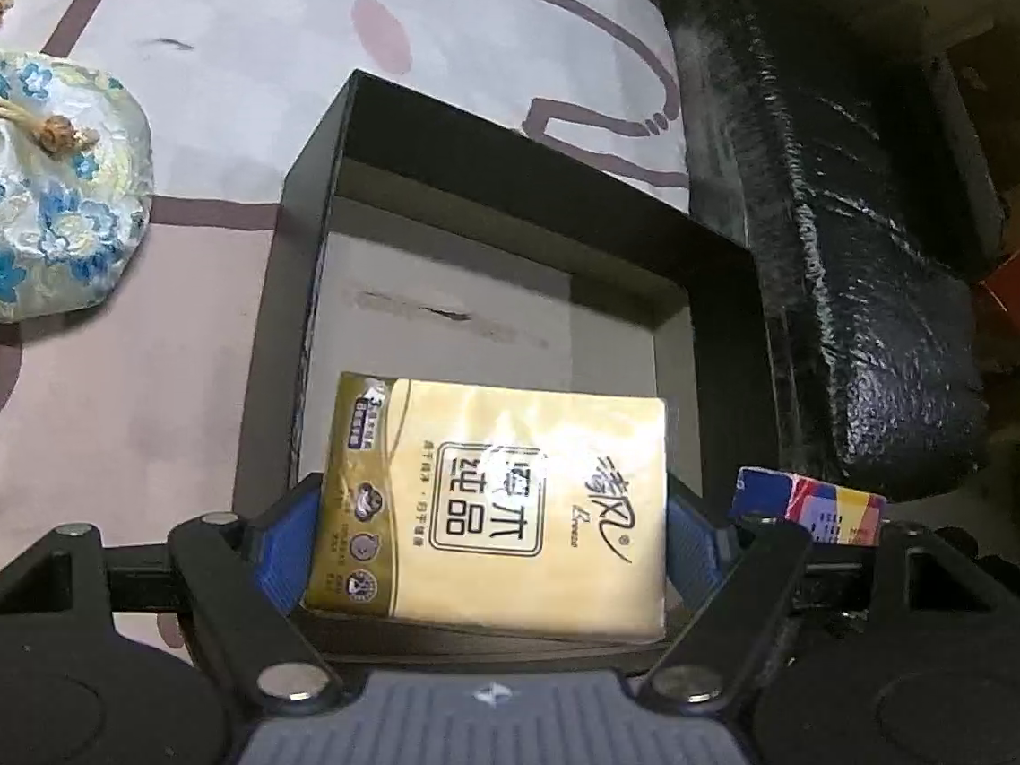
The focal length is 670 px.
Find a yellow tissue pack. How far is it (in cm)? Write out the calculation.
Pixel: (484, 508)
Opposite edges: (322, 494), (663, 522)
Span in the image = sqrt((663 - 322)^2 + (522 - 494)^2) = 342 px
Actual span: about 6.8 cm
Depth = focal length * actual span / span in the image = 670 * 6.8 / 342 = 13.3 cm
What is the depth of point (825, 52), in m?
0.395
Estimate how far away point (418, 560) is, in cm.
12.3
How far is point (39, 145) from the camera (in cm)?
17.1
